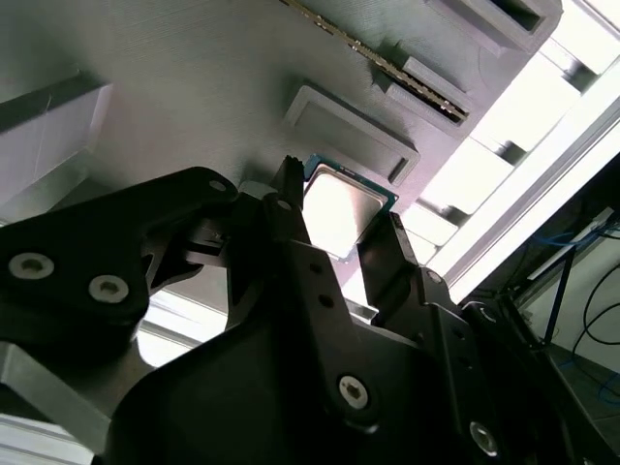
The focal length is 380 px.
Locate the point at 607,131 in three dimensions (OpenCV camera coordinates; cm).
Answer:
(13.8, -4.6, 17.5)

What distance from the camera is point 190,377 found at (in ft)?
0.20

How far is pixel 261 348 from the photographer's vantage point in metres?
0.07

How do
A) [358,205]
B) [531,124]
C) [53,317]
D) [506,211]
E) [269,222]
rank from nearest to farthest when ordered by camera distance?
[53,317]
[269,222]
[358,205]
[531,124]
[506,211]

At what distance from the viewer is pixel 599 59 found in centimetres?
15.9

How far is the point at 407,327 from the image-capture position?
0.10 meters

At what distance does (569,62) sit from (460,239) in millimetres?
94

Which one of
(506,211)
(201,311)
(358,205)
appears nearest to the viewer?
(358,205)

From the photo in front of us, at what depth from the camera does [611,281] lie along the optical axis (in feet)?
3.80

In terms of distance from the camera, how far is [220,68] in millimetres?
154

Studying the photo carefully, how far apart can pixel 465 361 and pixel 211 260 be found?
0.07 metres

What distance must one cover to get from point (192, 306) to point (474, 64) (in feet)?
0.64

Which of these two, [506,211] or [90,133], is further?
[506,211]

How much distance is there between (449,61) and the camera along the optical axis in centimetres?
15.2

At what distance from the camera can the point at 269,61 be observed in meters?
0.15

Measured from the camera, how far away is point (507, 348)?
0.10m

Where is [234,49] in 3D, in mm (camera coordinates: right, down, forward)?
(-29, -71, 150)

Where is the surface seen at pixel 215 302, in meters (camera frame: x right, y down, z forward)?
(-0.054, 0.042, 0.223)

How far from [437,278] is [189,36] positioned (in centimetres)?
12.9

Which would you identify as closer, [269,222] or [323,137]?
[269,222]

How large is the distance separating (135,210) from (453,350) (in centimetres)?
7.8

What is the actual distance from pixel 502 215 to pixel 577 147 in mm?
46
